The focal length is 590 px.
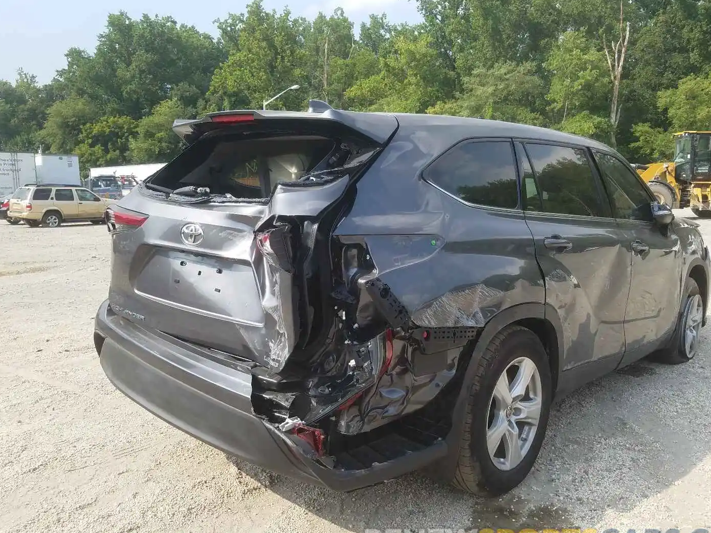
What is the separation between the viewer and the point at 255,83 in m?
50.5

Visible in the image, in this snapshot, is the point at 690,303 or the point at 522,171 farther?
the point at 690,303

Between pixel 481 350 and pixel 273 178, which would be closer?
pixel 481 350

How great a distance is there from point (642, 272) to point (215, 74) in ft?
187

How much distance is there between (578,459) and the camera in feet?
11.0

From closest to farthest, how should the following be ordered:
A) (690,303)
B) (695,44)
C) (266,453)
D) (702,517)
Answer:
(266,453) < (702,517) < (690,303) < (695,44)

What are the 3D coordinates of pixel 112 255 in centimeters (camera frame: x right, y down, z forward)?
(-138, -6, 341)

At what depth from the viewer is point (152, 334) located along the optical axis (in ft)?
10.0

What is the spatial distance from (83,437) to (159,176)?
167 centimetres

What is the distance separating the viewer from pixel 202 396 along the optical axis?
8.39 feet

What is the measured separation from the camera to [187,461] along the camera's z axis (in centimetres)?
336

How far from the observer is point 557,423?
3.81 m

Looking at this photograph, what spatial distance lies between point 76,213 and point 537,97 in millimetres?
31760

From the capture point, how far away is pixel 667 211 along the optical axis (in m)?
4.21

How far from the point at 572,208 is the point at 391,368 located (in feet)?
5.97

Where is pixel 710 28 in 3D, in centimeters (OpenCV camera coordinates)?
(2676, -1794, 4358)

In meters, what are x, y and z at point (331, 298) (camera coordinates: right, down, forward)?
(-0.10, 0.13, 2.41)

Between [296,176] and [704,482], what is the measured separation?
2.74 m

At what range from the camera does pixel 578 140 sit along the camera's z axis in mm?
3872

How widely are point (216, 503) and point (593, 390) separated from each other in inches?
114

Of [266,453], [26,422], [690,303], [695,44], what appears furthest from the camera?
[695,44]

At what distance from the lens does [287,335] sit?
2.42 m

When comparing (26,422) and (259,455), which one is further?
(26,422)
